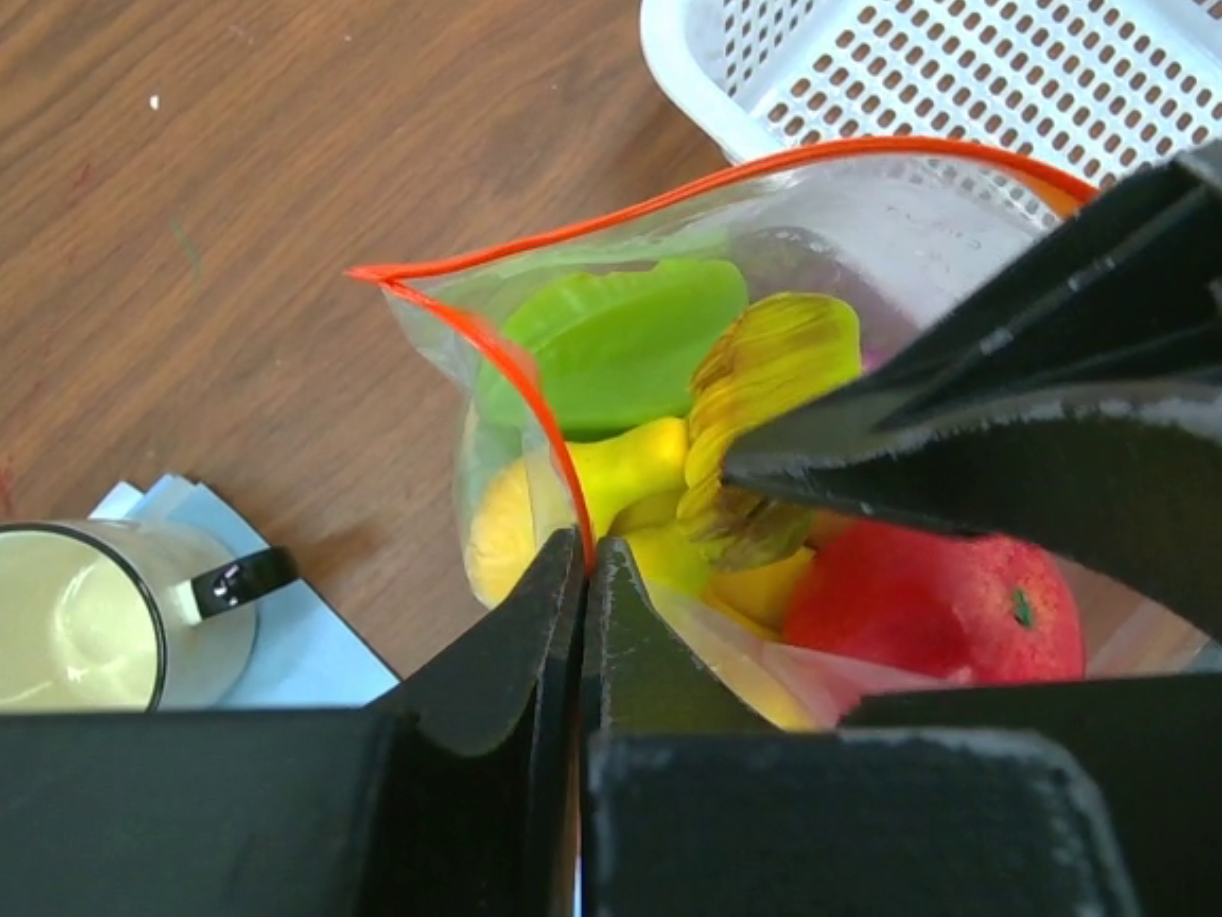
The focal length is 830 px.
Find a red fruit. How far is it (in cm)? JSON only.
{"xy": [979, 610], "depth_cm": 20.4}
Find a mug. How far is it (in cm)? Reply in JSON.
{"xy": [68, 614], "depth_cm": 32.7}
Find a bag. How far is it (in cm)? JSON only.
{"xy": [573, 332], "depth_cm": 18.6}
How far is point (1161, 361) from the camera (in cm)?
9.8
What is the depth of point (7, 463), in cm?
34.2
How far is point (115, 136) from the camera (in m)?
0.356
